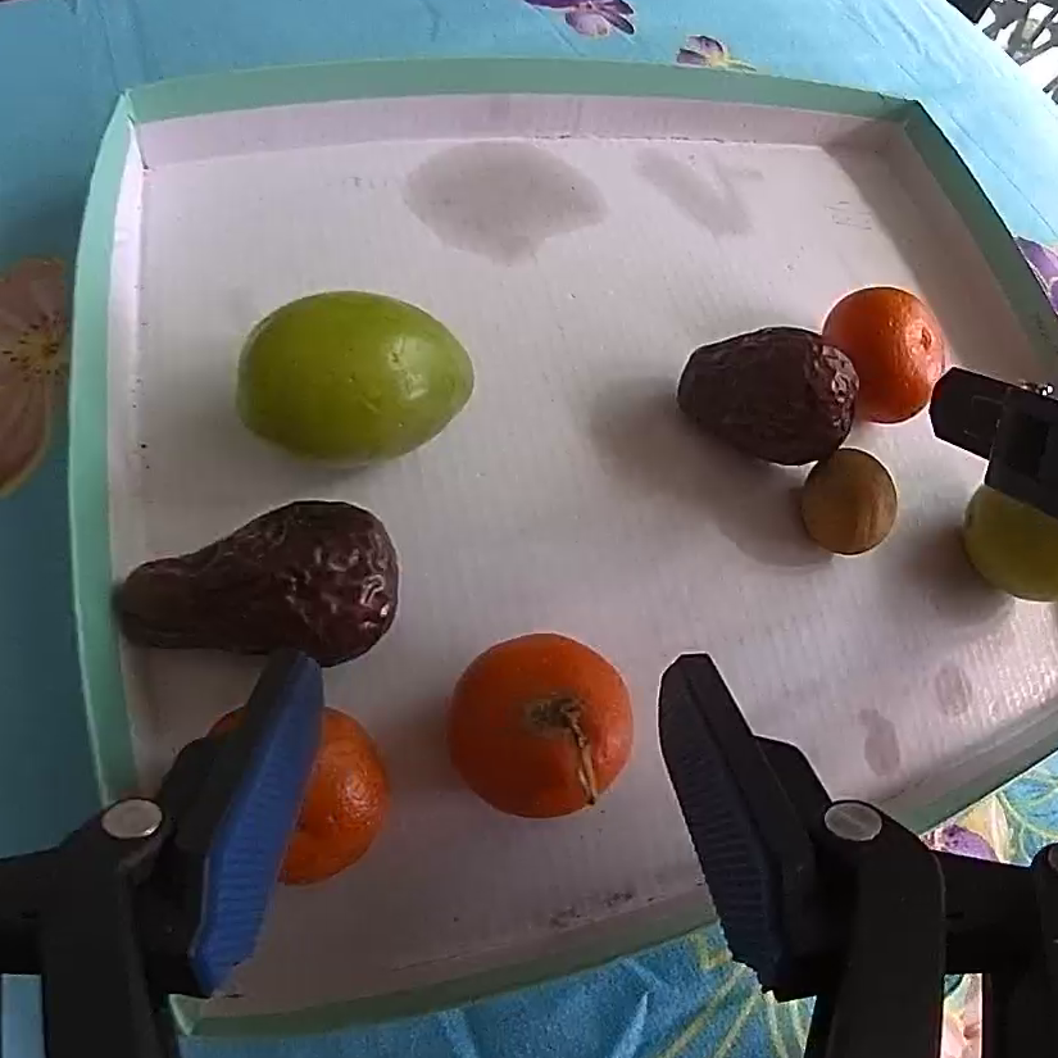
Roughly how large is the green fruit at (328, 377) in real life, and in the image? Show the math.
Real size ≈ 5.2 cm
Edges: (239, 377), (472, 377)
Apparent size = 472 - 239 = 233 px
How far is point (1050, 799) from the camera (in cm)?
17.4
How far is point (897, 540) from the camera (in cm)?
20.2
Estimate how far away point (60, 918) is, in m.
0.058
